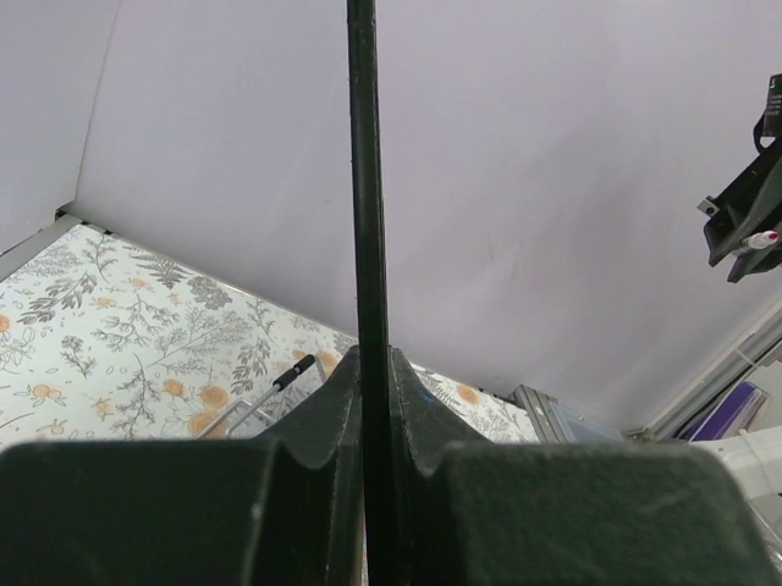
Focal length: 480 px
Relative to the jaws, the side-to-side position of the white marker is 10.5 in to the right.
The approach-axis offset between the TCP and the white marker is 6.4 in.
